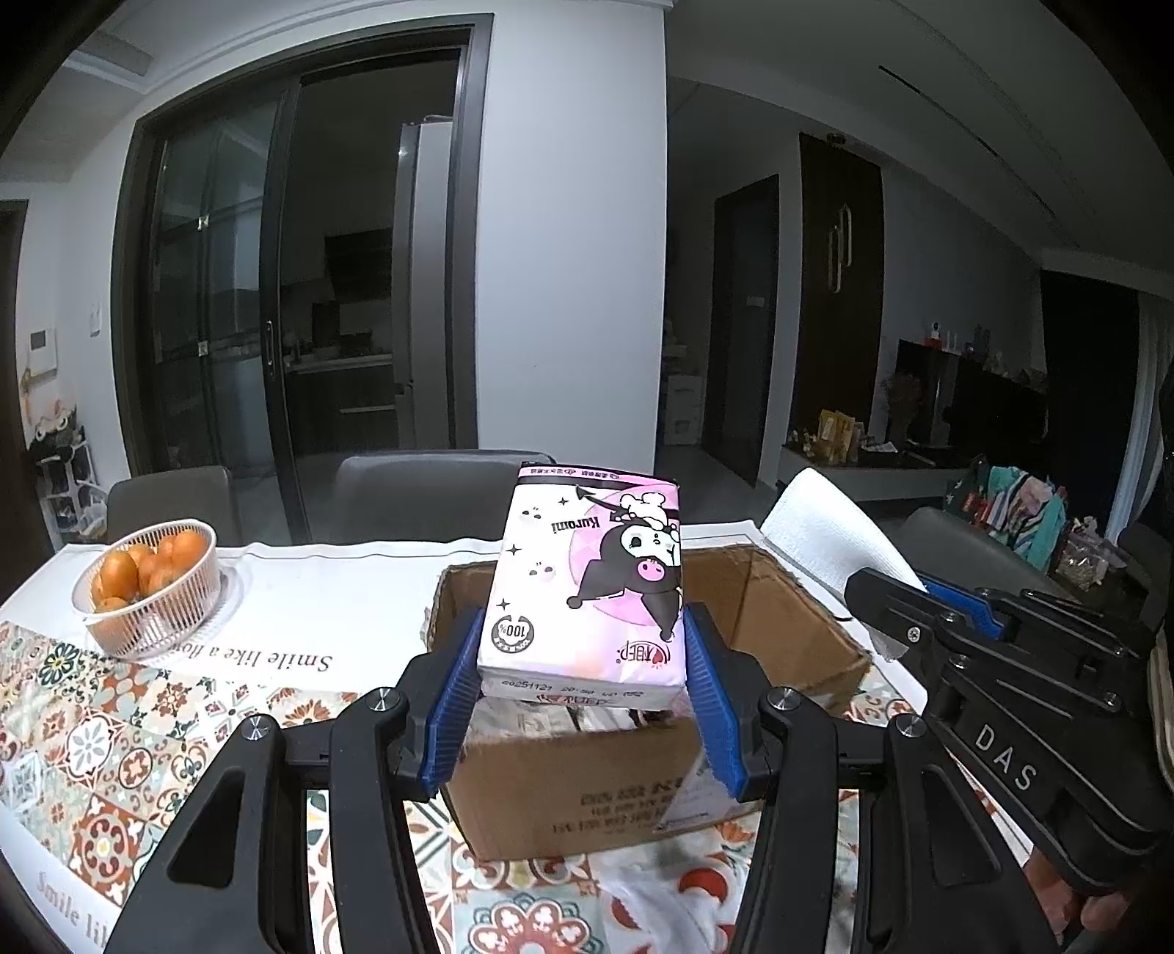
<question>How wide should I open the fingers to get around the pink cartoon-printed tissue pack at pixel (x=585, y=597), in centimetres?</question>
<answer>Side to side, the width of the pink cartoon-printed tissue pack at pixel (x=585, y=597) is about 4.9 cm.</answer>
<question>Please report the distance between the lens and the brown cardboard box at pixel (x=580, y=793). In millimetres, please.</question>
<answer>Looking through the camera, the brown cardboard box at pixel (x=580, y=793) is about 189 mm away.</answer>
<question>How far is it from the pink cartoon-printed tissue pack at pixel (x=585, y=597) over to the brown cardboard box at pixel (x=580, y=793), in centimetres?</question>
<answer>distance from the pink cartoon-printed tissue pack at pixel (x=585, y=597) to the brown cardboard box at pixel (x=580, y=793) is roughly 14.4 cm</answer>
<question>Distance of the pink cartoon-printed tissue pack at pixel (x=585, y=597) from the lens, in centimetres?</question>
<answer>The pink cartoon-printed tissue pack at pixel (x=585, y=597) lies at roughly 11.1 cm from the camera.</answer>
